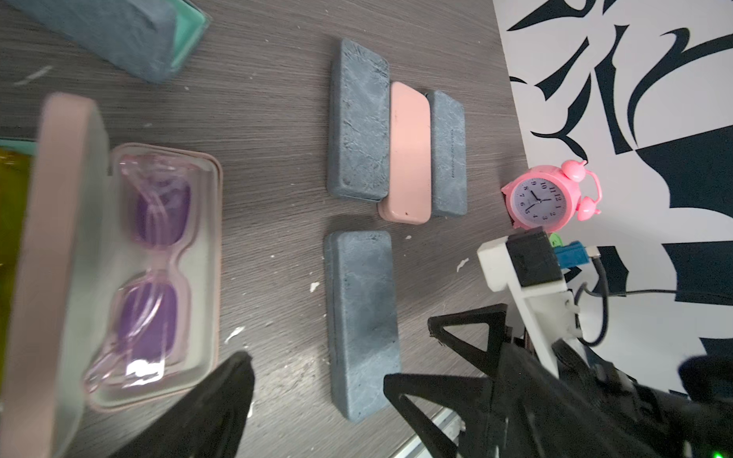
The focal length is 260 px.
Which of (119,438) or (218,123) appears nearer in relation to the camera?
(119,438)

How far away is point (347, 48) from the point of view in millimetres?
280

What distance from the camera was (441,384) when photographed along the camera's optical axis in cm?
16.3

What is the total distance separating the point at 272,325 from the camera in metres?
0.245

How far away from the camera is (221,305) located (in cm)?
22.3

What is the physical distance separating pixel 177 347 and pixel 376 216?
21.5cm

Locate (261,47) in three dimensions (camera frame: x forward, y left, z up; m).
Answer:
(0.261, 0.105, 0.171)

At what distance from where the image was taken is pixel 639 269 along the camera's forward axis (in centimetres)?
49.5

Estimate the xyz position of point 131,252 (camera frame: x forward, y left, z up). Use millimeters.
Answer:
(195, 168, -15)

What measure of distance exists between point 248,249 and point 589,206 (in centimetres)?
49.4

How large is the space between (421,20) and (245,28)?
28.9 centimetres

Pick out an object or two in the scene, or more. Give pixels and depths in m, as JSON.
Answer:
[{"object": "open pink case", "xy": [201, 318], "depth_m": 0.214}]

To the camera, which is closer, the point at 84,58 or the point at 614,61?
the point at 84,58

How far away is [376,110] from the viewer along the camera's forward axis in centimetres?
29.6

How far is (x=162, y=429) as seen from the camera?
6.5 centimetres

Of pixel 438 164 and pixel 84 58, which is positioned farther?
pixel 438 164

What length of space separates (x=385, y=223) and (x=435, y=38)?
0.318 metres

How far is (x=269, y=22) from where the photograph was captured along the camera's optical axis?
0.268 m
